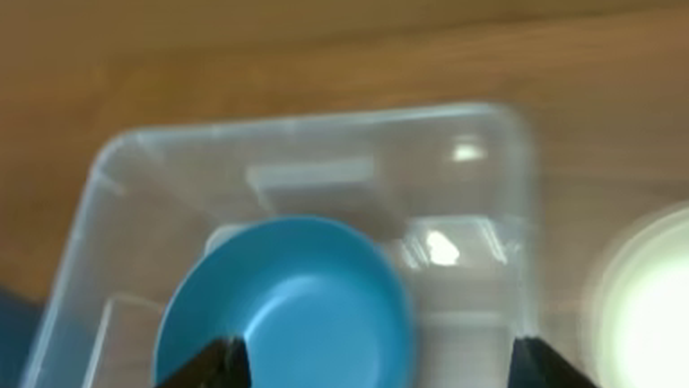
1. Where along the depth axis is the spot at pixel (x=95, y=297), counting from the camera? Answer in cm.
~37.9cm.
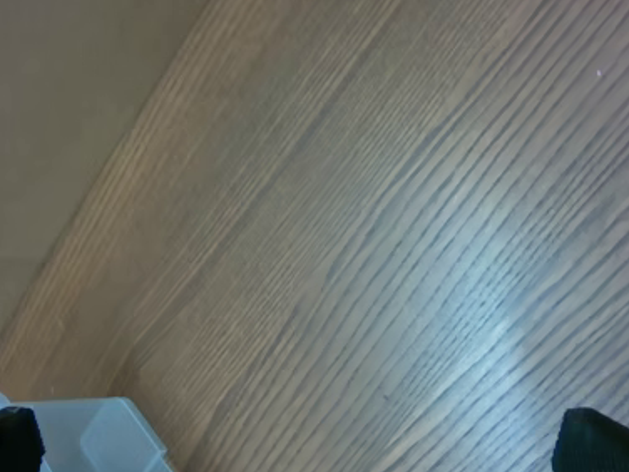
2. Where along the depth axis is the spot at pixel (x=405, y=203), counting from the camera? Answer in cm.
~39.5cm.
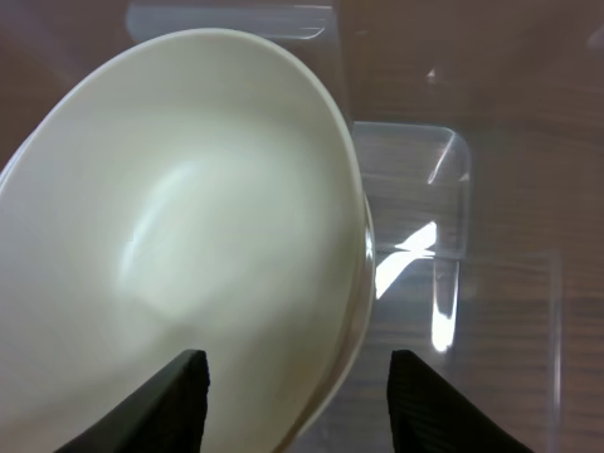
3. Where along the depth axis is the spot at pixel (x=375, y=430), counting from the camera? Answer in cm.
~21.7cm.
